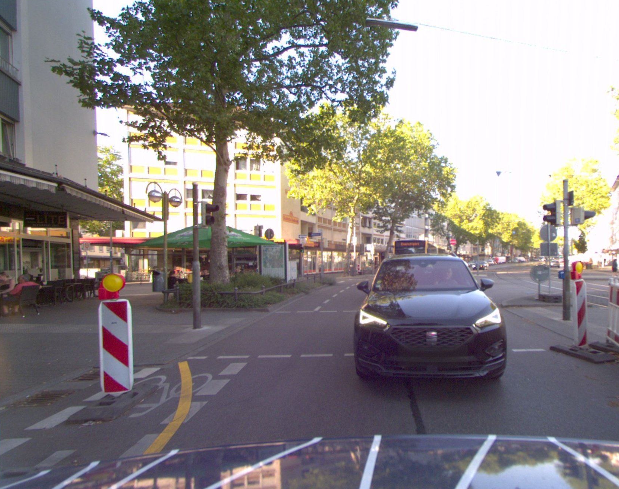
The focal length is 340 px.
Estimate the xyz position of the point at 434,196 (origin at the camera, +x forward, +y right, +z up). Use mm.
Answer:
(42368, 16476, 6375)

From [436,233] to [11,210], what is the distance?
69245mm

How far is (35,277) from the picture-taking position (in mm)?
18187

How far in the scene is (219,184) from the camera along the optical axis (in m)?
13.5

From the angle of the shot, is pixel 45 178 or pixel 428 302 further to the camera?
pixel 45 178

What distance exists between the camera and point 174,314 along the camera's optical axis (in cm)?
1121

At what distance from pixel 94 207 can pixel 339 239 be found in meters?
35.8

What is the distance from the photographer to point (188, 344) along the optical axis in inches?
294

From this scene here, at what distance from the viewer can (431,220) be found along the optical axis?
7463cm

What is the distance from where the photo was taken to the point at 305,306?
488 inches

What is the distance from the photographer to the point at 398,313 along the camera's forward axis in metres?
4.03

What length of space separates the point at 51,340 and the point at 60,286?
671 centimetres

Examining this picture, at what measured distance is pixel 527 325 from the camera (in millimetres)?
7241

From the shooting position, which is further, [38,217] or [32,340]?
[38,217]

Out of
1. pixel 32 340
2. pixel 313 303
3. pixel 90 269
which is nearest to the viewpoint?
pixel 32 340

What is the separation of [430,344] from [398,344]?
12.9 inches

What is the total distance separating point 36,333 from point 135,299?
306 inches

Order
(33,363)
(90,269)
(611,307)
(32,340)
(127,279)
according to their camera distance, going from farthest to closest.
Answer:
(90,269) → (127,279) → (32,340) → (33,363) → (611,307)

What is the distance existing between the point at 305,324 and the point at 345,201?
2237cm

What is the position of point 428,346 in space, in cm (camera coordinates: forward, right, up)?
(324, 122, -104)

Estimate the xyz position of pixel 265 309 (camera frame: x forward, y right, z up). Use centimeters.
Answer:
(1108, -129, -208)

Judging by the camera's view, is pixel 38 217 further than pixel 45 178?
Yes

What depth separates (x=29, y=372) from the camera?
622 centimetres
